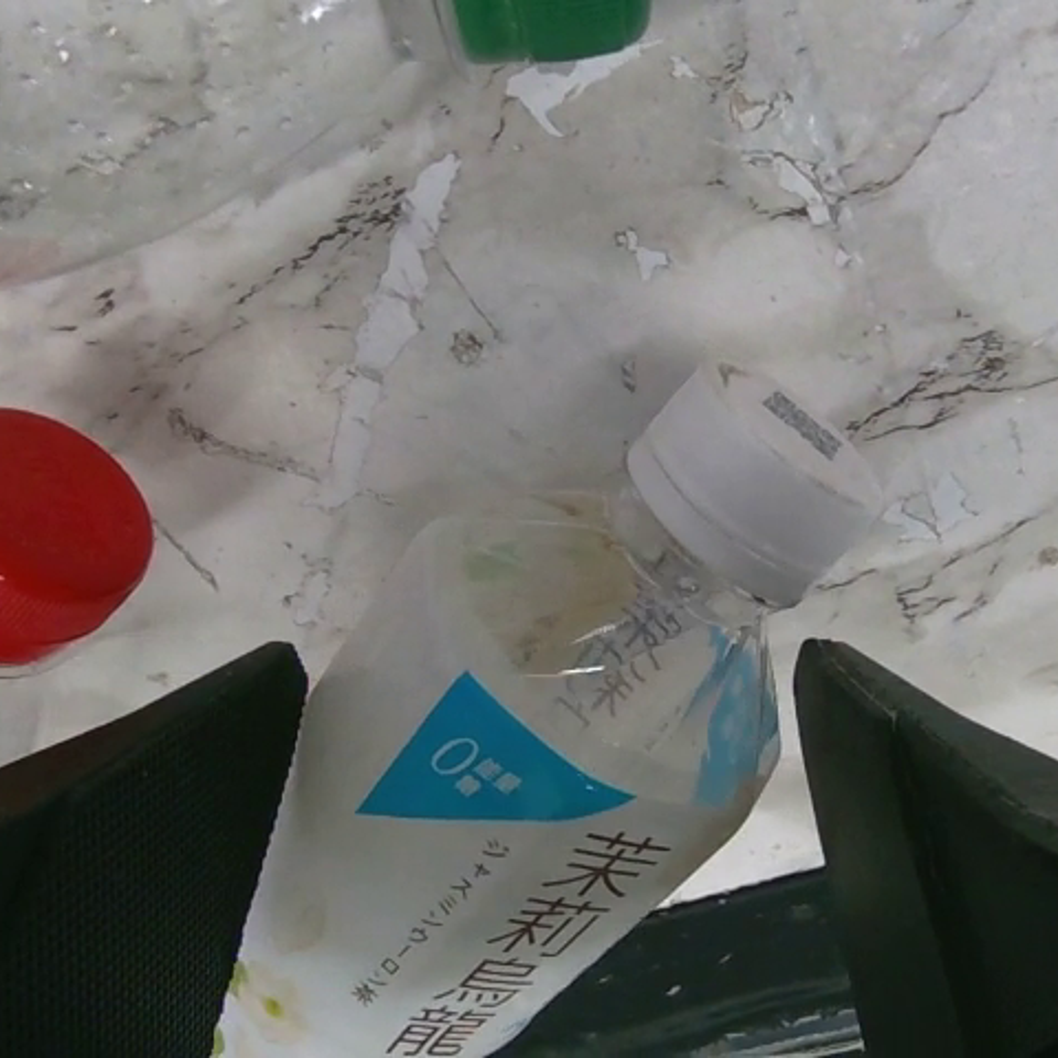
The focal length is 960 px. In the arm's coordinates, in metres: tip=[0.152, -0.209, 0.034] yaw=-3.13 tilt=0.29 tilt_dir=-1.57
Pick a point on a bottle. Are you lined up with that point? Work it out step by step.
Bottle: pixel (534, 761)
Where the gripper would land: (545, 660)
Offset right in the image ≈ -0.001 m
Offset up in the image ≈ 0.013 m (measured parallel to the ground, though from here the point appears below the landing spot)
Image right, in the arm's axes = (cos(yaw), sin(yaw)) = (cos(-3.13), sin(-3.13)) = (-1.000, -0.012)
Image up, in the arm's axes = (-sin(yaw), cos(yaw)) = (0.012, -1.000)
Move = offset right * image right + offset up * image up = -0.001 * (-1.000, -0.012) + 0.013 * (0.012, -1.000) = (0.001, -0.013) m
Target = tip + move = (0.152, -0.209) + (0.001, -0.013) = (0.153, -0.222) m
Distance to move = sqrt(0.001^2 + (-0.013)^2) = 0.013 m
Lined up (within 0.02 m)? 0.013 < 0.02, so yes
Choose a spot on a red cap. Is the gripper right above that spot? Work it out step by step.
Red cap: pixel (3, 530)
Where the gripper would land: (545, 660)
Offset right in the image ≈ -0.067 m
Offset up in the image ≈ 0.034 m
Image right, in the arm's axes = (cos(yaw), sin(yaw)) = (cos(-3.13), sin(-3.13)) = (-1.000, -0.012)
Image up, in the arm's axes = (-sin(yaw), cos(yaw)) = (0.012, -1.000)
Move = offset right * image right + offset up * image up = -0.067 * (-1.000, -0.012) + 0.034 * (0.012, -1.000) = (0.067, -0.033) m
Target = tip + move = (0.152, -0.209) + (0.067, -0.033) = (0.219, -0.242) m
Distance to move = sqrt(0.067^2 + (-0.033)^2) = 0.075 m
Lined up (within 0.02 m)? 0.075 >= 0.02, so no
